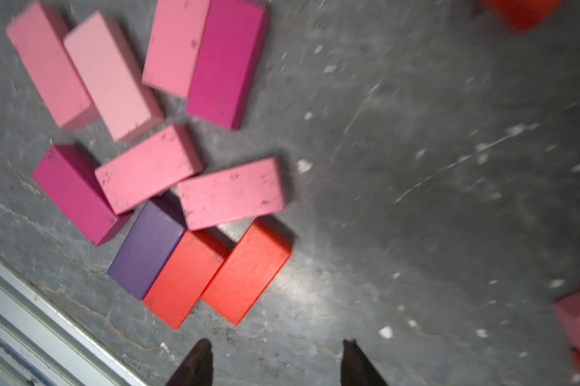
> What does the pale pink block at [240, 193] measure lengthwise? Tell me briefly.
It measures roughly 61 mm.
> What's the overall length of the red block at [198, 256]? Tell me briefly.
About 61 mm, I think.
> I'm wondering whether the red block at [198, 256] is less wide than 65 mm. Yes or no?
Yes
